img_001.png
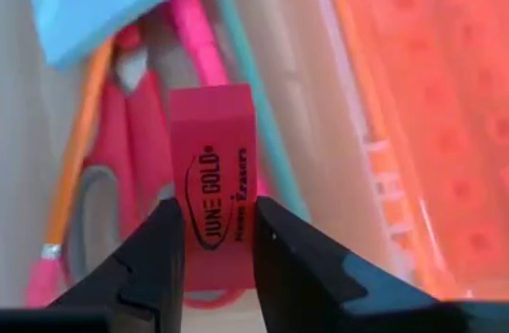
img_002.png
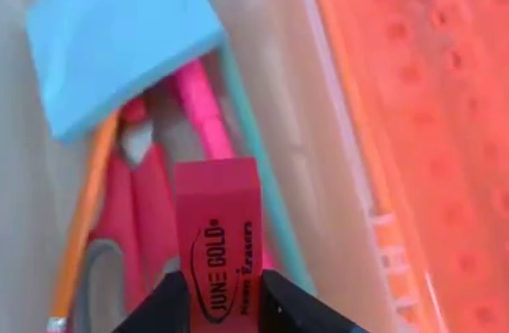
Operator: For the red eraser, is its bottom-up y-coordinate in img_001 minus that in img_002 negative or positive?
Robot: Positive.
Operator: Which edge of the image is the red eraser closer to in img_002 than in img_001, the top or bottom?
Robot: Bottom.
